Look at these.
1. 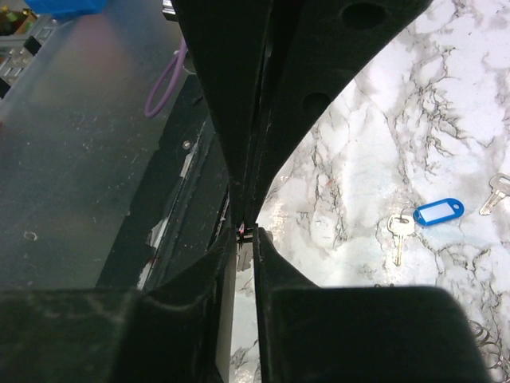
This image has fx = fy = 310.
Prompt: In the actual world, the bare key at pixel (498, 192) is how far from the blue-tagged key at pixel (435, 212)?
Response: The Euclidean distance from the bare key at pixel (498, 192) to the blue-tagged key at pixel (435, 212) measures 67mm.

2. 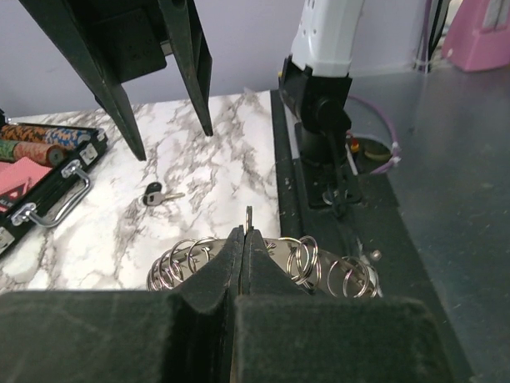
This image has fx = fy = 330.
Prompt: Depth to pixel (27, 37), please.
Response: The image puts pixel (27, 37) at a depth of 655mm.

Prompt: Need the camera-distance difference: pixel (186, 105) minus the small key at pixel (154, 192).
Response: The depth gap between the small key at pixel (154, 192) and the farther pixel (186, 105) is 194mm.

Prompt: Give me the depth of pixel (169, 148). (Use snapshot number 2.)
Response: The range from the camera to pixel (169, 148) is 567mm.

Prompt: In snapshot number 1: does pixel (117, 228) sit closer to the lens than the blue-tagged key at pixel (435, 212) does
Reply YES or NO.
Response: NO.

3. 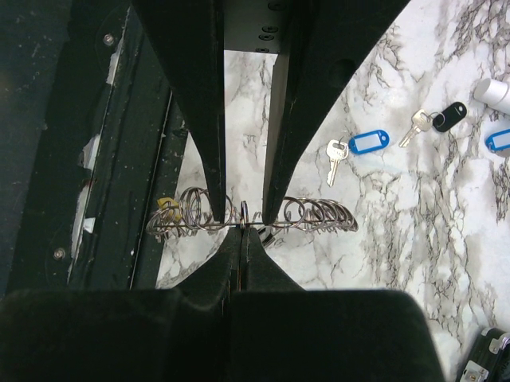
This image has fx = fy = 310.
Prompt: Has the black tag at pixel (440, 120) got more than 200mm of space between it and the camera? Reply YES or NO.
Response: YES.

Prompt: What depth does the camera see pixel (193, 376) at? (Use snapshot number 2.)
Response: The z-distance from the camera to pixel (193, 376) is 50mm.

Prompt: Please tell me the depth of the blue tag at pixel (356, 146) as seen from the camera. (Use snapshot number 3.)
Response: The camera is separated from the blue tag at pixel (356, 146) by 357mm.

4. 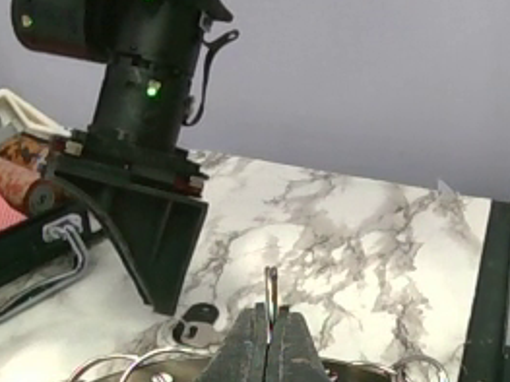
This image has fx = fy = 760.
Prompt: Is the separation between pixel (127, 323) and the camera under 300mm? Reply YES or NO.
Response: NO.

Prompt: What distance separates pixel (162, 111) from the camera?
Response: From the lens, pixel (162, 111) is about 470mm away.

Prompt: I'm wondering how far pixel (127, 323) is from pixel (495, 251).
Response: Pixel (127, 323) lies at a distance from pixel (495, 251) of about 315mm.

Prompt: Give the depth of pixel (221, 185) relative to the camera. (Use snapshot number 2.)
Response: By my estimate, pixel (221, 185) is 481mm from the camera.

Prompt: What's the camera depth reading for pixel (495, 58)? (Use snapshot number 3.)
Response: The depth of pixel (495, 58) is 380mm.

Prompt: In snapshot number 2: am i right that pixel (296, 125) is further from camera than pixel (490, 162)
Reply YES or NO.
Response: YES.

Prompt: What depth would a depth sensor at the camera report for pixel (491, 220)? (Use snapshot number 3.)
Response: Along the camera's viewing axis, pixel (491, 220) is 368mm out.

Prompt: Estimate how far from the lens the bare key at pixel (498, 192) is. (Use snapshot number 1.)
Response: Relative to the camera, the bare key at pixel (498, 192) sits at a depth of 312mm.

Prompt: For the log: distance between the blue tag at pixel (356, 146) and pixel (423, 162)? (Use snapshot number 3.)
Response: The vector from the blue tag at pixel (356, 146) to pixel (423, 162) has a length of 84mm.

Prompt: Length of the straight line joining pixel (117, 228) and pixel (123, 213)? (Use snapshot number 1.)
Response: Going straight from pixel (117, 228) to pixel (123, 213) covers 20mm.

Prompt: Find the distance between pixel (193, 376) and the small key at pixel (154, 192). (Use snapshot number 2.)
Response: Between pixel (193, 376) and the small key at pixel (154, 192), the distance is 450mm.

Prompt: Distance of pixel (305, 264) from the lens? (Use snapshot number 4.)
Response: By my estimate, pixel (305, 264) is 609mm from the camera.

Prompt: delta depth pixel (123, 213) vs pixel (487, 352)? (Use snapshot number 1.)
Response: The extra depth of pixel (123, 213) over pixel (487, 352) is 147mm.

